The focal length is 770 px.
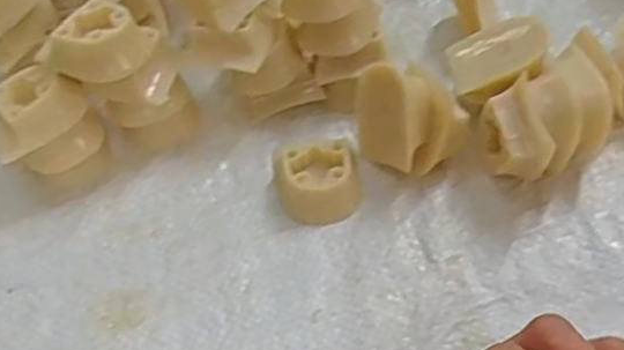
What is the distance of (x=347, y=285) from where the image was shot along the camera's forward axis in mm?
331

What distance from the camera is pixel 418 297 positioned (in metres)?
0.325

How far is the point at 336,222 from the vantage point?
0.349 metres

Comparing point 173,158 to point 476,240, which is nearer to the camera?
point 476,240

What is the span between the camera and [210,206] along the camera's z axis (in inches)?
14.18

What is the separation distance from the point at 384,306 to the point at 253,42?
134 millimetres

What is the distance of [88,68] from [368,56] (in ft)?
0.432

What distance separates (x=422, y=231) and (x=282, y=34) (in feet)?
0.389

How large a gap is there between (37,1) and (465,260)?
0.807 ft

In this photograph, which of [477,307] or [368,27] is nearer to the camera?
[477,307]

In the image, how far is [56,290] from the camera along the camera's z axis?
340 mm

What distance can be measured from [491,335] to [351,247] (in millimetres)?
71

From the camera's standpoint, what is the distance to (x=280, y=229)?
1.149 feet

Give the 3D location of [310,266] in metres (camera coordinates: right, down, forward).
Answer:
(-0.001, 0.040, 0.338)

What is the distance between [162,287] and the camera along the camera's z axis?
336 mm

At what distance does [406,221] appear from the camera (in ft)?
1.137

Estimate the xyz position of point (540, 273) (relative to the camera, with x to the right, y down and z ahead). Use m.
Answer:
(0.098, 0.042, 0.329)

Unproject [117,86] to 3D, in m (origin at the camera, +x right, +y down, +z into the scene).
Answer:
(-0.088, -0.040, 0.349)

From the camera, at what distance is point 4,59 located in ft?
1.262

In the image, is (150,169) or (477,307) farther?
(150,169)

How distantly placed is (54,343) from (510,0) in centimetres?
29.6
